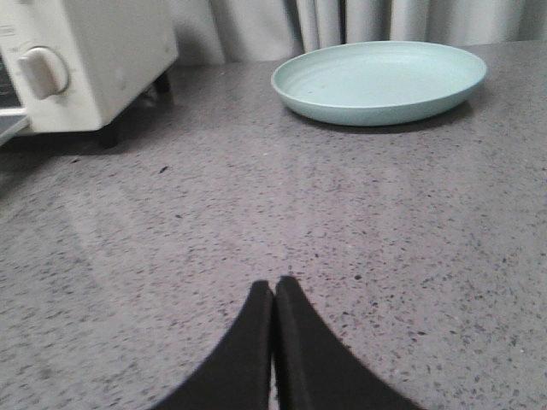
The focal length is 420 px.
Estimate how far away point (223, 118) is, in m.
0.425
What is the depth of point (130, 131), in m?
0.419
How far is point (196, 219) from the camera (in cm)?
27.9
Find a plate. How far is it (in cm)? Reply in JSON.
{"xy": [373, 83], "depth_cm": 45.3}
